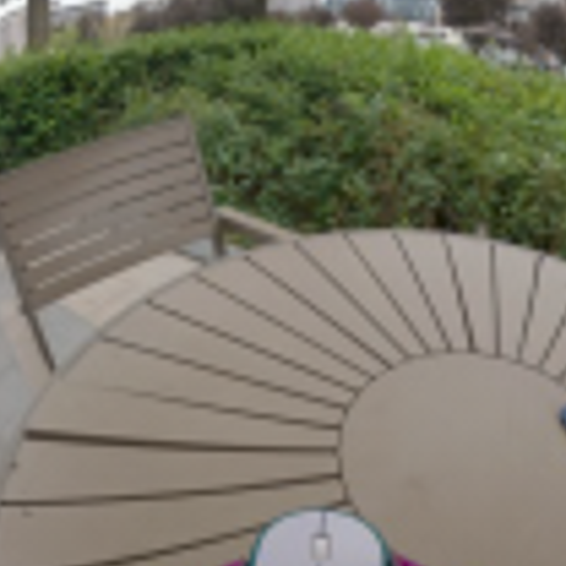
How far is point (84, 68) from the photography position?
2.843m

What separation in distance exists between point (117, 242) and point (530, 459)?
2.788 feet

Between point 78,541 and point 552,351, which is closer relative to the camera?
point 78,541

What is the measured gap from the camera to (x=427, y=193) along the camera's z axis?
5.887 feet

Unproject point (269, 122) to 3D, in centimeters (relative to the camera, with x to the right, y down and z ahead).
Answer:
(-8.1, -84.5, 238.9)

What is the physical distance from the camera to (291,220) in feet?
7.502

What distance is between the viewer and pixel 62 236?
2.862ft

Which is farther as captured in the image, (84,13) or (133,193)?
(84,13)

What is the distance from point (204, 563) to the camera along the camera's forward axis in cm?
25.4

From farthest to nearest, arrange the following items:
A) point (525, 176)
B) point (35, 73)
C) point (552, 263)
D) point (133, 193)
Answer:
1. point (35, 73)
2. point (525, 176)
3. point (133, 193)
4. point (552, 263)

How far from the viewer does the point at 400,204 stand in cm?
187.8

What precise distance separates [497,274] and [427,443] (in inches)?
12.08

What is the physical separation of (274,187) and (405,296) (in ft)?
6.152

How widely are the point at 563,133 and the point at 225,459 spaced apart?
186.8 cm

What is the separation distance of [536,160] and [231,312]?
145.8 centimetres

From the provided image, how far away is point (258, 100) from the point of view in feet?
7.902

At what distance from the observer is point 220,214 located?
1.080 meters

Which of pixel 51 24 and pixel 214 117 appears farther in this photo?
pixel 51 24

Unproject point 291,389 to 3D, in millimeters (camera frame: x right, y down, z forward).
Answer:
(6, 87, 390)

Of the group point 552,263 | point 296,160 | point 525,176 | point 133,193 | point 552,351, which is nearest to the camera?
point 552,351

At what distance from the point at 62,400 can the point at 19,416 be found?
4.161 ft

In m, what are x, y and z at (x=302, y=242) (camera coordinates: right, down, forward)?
(0.025, -0.056, 0.637)

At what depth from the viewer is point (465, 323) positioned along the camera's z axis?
0.471 m
